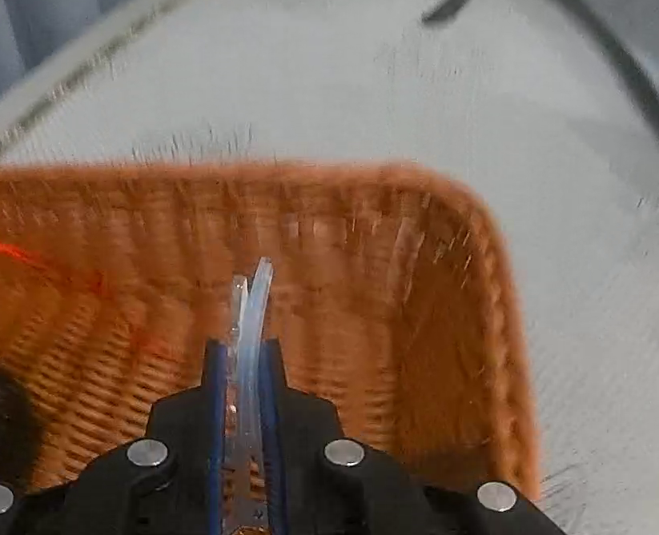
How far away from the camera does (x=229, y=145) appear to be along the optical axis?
1.078 feet

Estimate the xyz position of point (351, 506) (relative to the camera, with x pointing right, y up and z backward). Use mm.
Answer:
(5, -39, -75)

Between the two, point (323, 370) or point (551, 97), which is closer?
point (323, 370)

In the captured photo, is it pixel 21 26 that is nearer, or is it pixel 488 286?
pixel 488 286

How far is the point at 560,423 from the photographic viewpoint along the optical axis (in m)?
0.190

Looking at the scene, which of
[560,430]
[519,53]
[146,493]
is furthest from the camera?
[519,53]

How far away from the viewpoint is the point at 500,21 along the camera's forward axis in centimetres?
54.2

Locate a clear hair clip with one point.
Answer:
(251,304)

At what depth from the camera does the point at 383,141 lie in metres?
0.332

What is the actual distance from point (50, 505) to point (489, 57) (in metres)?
0.507

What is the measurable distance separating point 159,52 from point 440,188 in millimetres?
413

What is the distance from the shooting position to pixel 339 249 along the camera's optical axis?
206 mm

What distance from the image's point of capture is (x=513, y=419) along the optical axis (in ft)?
0.404

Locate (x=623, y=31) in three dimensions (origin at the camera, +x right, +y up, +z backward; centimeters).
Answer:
(37.9, 27.7, -48.1)

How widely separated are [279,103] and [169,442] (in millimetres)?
333

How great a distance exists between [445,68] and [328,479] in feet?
1.389

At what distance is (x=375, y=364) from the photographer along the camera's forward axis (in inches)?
7.77

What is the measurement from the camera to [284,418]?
0.093m
